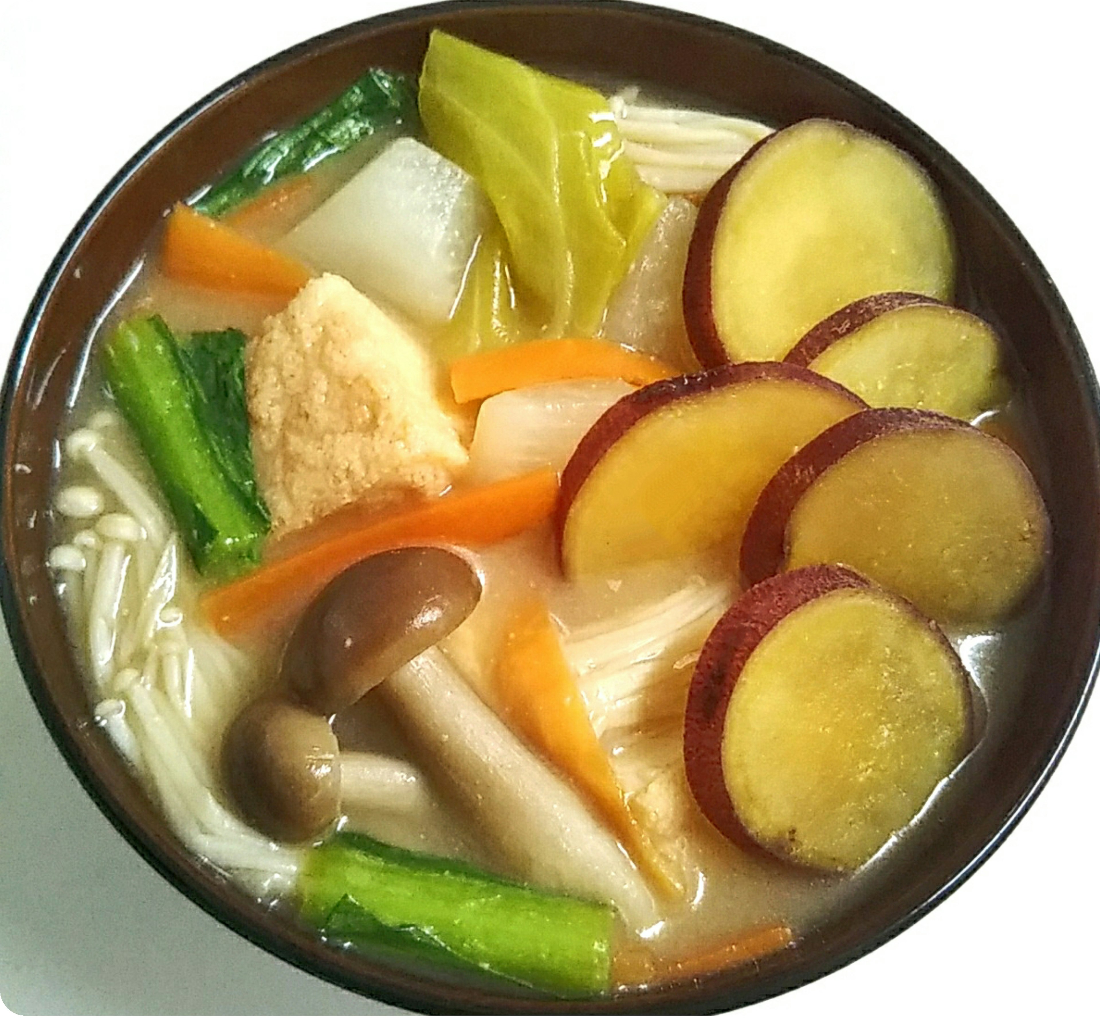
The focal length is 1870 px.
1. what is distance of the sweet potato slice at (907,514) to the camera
0.195 metres
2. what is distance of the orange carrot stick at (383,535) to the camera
0.204 metres
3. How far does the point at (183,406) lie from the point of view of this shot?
0.210 metres
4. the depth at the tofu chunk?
0.207 metres
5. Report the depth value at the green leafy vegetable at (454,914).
0.186 metres
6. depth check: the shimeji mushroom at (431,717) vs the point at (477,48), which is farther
the point at (477,48)
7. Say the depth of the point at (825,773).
0.189 metres
